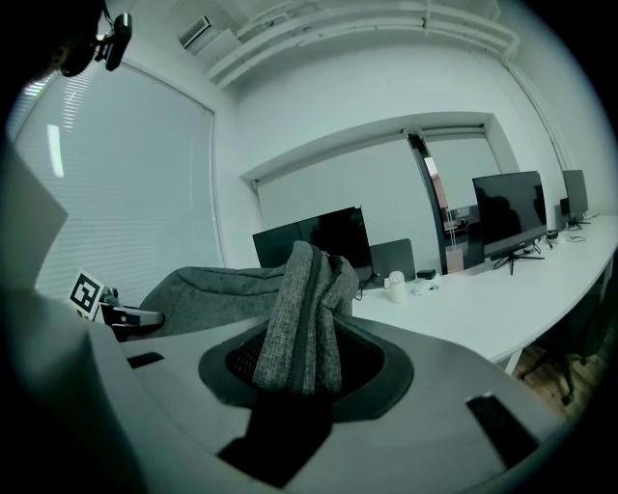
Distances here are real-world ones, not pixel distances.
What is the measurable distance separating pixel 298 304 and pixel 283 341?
0.078 feet

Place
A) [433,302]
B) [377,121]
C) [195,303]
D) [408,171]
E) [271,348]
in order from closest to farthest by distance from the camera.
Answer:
[271,348] → [195,303] → [433,302] → [377,121] → [408,171]

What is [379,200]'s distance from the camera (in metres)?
0.888

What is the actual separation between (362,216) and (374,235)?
36.7cm

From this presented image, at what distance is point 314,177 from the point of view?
3.355 feet

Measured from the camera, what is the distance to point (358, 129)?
782 millimetres

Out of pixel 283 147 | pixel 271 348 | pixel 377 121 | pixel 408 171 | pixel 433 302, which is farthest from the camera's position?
pixel 283 147

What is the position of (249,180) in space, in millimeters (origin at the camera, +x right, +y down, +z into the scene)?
(-529, -568, 1168)

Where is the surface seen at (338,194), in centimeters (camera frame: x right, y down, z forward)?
(19.9, -35.7, 97.6)

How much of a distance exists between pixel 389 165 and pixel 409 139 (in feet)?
0.977

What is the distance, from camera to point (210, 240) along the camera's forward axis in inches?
31.22

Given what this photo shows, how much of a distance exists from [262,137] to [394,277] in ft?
4.298

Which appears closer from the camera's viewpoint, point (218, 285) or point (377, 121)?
point (218, 285)

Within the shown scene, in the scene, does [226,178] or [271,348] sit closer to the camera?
[271,348]

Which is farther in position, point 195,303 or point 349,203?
point 349,203

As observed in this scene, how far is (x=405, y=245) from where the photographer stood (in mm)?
686

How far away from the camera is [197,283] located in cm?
22.4

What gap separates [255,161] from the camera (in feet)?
3.290

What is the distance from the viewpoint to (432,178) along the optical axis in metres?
0.794

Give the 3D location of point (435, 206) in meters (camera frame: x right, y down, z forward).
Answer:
(0.841, -0.259, 0.787)

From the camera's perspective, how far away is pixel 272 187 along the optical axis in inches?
45.01

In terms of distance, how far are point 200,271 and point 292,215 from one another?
91.3 centimetres

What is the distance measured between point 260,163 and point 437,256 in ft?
4.662
